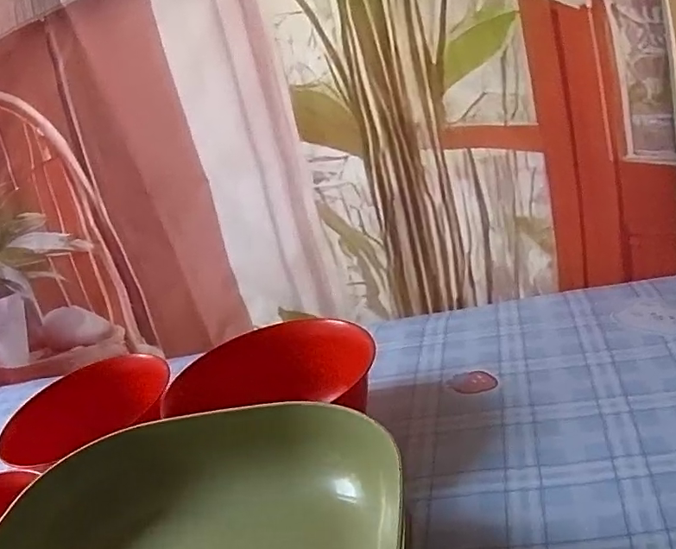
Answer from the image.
(1) Verify: the surface at (602, 198) has smaller depth from the camera than the held plate seen at (228, 516).
Solution: nope
(2) I'd like the distance from the camera to the surface at (186, 190).
Solution: 60.3 cm
(3) I need to know which of the surface at (138, 209) and the surface at (630, 89) is farther from the camera.
Solution: the surface at (138, 209)
(4) The surface at (239, 545) is how far from the camera?
Solution: 17.8 cm
(5) i need the depth for the surface at (377, 415)
Solution: 37.7 cm
(6) Guess how far the surface at (550, 338) is from the lens.
Solution: 41.3 cm
(7) The surface at (630, 89) and the surface at (138, 209): distance?
Solution: 45.8 cm
